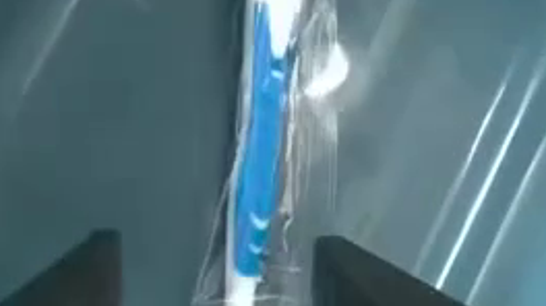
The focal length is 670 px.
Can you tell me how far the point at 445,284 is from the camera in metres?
0.17

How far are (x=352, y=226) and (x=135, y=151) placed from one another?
0.180 ft

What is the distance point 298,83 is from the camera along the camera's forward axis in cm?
15.8

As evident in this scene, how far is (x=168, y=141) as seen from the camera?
159 millimetres

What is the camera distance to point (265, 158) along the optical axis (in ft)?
0.49

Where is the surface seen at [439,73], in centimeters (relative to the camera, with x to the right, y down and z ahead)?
(4.0, -2.0, 17.4)

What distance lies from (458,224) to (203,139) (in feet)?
0.21

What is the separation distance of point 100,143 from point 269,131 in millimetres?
40

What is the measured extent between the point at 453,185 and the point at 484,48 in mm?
35

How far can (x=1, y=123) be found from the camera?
0.15m

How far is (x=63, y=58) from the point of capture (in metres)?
0.15

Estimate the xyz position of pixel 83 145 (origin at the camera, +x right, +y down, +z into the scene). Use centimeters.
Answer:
(-4.5, -0.2, 15.4)

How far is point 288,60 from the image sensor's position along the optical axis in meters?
0.15

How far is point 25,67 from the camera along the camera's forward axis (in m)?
0.15

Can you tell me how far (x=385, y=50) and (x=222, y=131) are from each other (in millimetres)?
45

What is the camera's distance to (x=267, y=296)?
155 millimetres

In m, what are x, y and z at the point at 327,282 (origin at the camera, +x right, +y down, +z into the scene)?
(0.007, 0.019, 0.100)

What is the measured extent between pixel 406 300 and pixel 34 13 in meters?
0.11
